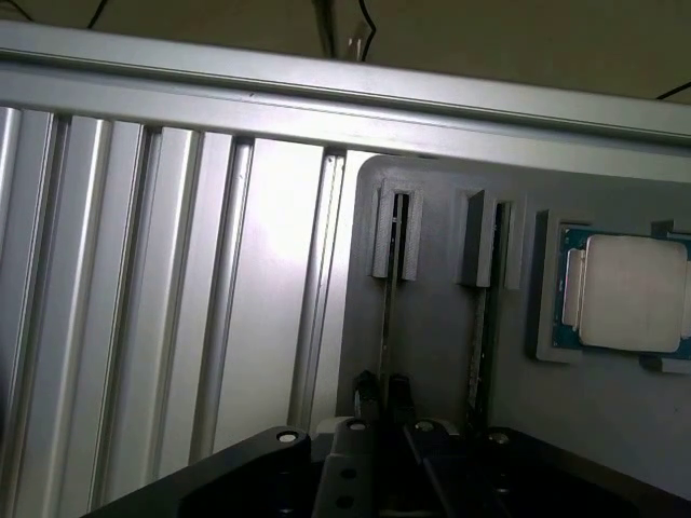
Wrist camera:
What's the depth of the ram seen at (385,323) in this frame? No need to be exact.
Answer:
Approx. 16 cm
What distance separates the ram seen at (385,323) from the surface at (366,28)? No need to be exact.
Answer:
Approx. 109 cm
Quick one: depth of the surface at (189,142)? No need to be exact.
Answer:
Approx. 18 cm
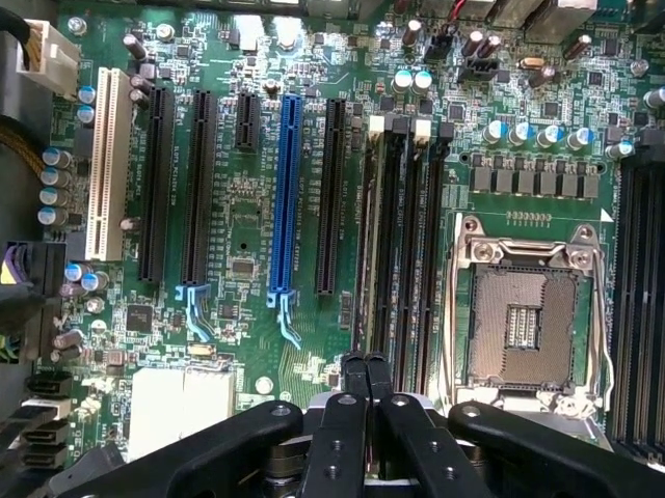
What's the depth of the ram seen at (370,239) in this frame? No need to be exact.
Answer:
Approx. 19 cm
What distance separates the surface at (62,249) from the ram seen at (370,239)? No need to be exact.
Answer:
Approx. 14 cm
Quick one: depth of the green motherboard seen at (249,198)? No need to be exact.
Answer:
Approx. 20 cm
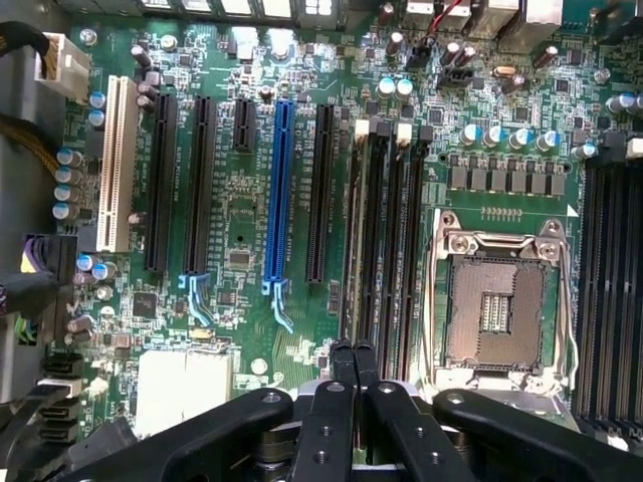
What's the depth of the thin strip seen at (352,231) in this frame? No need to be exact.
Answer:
Approx. 20 cm
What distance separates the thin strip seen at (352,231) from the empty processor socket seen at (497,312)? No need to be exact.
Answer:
Approx. 9 cm
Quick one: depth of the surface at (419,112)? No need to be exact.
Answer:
Approx. 21 cm
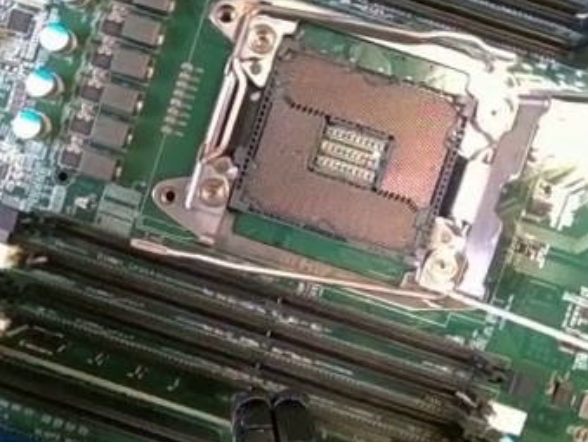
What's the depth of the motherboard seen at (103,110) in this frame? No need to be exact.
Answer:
Approx. 20 cm
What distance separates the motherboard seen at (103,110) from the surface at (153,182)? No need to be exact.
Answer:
Approx. 3 cm
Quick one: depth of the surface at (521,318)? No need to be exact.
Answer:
Approx. 21 cm
